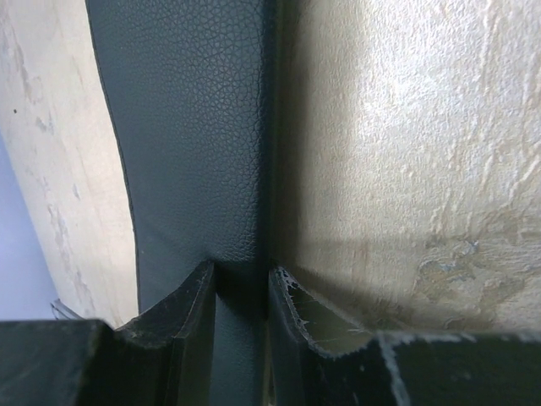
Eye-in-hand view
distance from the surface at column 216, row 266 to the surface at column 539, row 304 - 10.5 cm
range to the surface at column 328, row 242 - 13.4 cm
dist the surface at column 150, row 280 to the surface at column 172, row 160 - 8.5 cm
